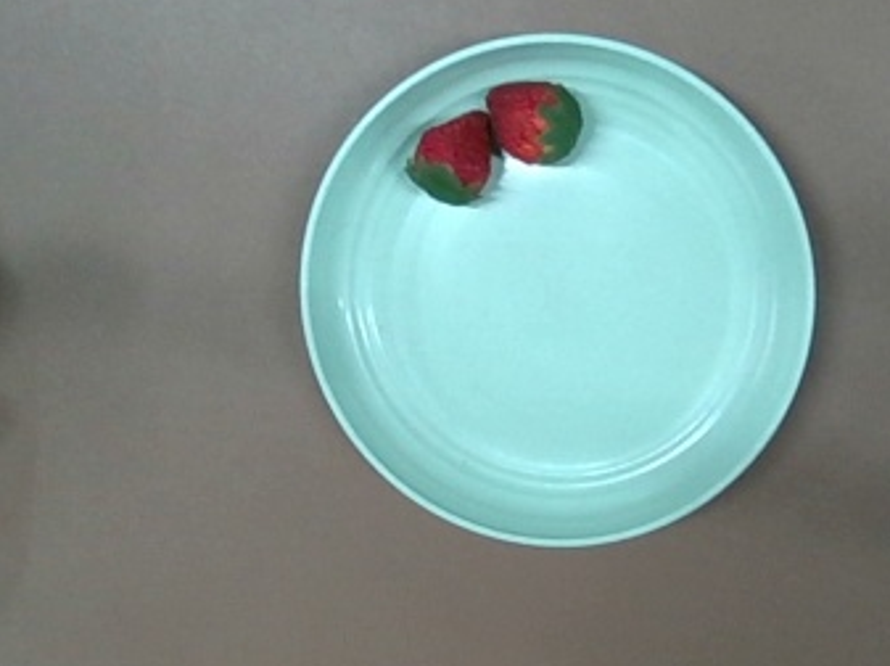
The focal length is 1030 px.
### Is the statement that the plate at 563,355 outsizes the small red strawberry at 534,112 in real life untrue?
No

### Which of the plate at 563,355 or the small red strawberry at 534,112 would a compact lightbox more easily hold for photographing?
The small red strawberry

